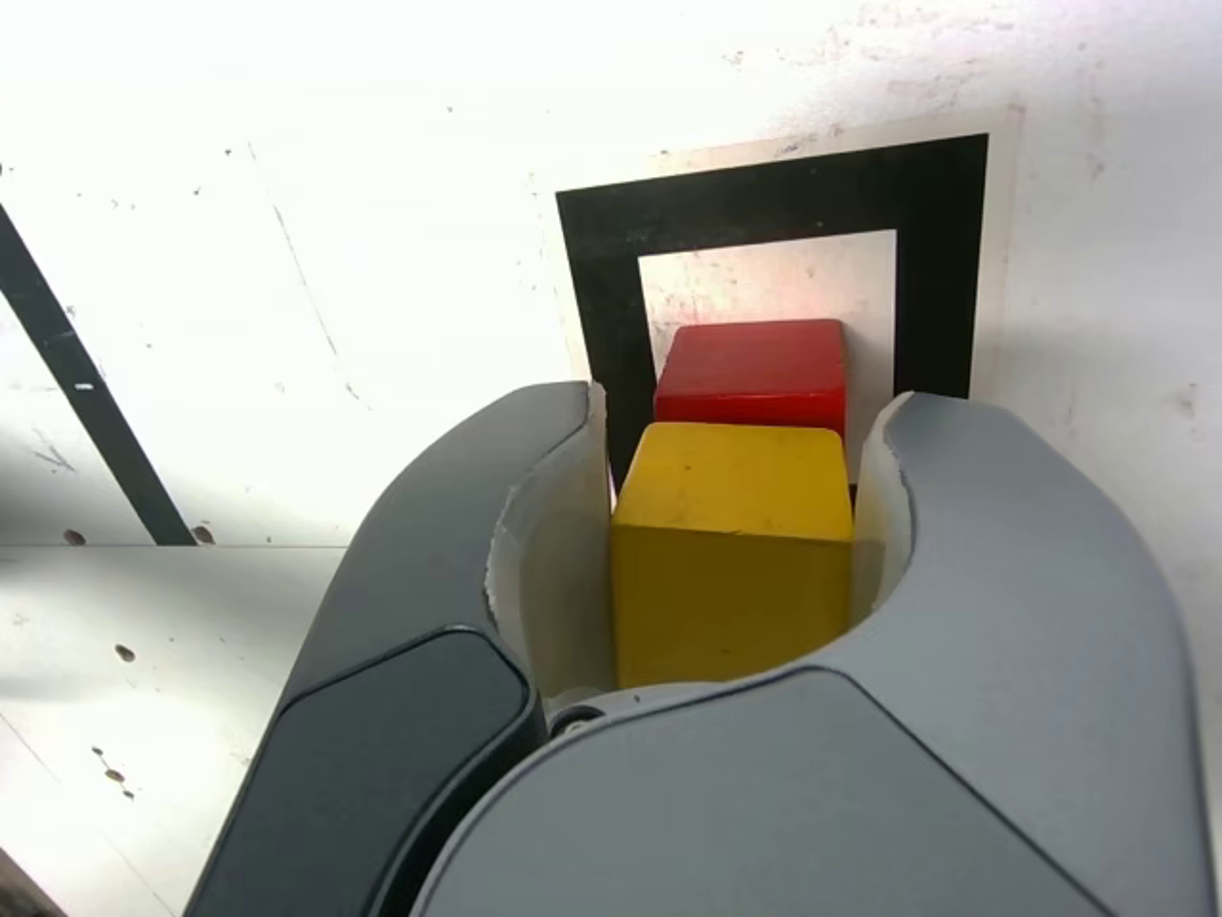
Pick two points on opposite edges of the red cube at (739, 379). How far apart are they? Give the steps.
Physical span ≈ 3.9 cm
Edge pixels: (661, 379), (844, 379)
Span in the image = 844 - 661 = 183 px
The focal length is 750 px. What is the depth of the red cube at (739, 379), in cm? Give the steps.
Distance from the camera = focal length × physical span / span in the image = 750 × 3.9 / 183 = 16.0 cm
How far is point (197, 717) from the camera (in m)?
0.35
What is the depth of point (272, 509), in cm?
26.4
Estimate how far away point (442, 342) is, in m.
0.21
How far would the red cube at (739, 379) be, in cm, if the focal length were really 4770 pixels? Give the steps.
Distance from the camera = focal length × physical span / span in the image = 4770 × 3.9 / 183 = 101.7 cm
